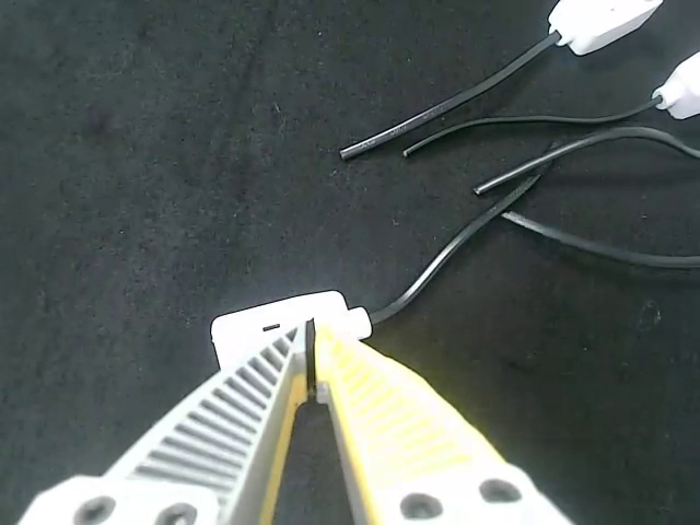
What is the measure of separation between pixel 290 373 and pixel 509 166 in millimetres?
159

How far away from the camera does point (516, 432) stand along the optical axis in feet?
0.628

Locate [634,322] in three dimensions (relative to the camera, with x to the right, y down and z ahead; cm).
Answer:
(12.5, 2.8, 21.1)

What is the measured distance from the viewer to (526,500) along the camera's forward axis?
70mm

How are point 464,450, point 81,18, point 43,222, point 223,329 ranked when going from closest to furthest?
point 464,450
point 223,329
point 43,222
point 81,18

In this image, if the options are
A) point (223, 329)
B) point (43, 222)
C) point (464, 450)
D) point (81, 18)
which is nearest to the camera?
point (464, 450)

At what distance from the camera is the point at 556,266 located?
8.44 inches

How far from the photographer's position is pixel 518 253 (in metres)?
0.214

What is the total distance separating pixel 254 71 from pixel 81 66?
0.073 metres

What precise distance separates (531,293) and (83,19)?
0.228m

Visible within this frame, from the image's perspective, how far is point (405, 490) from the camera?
0.073 metres

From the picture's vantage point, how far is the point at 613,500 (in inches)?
7.41

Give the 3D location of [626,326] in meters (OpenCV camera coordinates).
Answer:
(0.121, 0.029, 0.210)

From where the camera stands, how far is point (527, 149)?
0.754 ft

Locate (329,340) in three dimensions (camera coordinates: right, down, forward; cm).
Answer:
(-0.2, 2.1, 12.5)

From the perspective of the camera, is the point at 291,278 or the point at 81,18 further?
the point at 81,18

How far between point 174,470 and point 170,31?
0.669 ft

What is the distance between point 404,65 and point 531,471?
182 millimetres

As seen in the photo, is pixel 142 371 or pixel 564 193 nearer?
pixel 142 371

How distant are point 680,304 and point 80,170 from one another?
10.16 inches

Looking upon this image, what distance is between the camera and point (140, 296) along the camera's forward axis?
0.188m

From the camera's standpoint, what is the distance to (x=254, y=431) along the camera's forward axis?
0.293 feet

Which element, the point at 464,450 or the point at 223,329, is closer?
the point at 464,450
